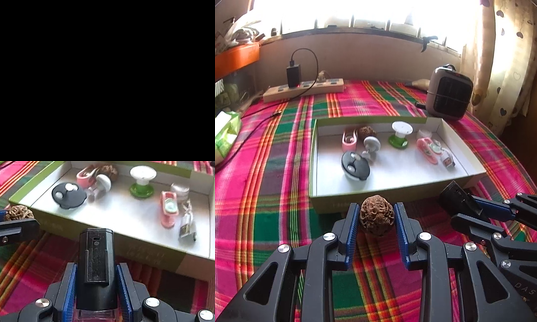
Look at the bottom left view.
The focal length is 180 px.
**Do you know how wide the black battery-like block at (95,261) is?**
about 0.9 in

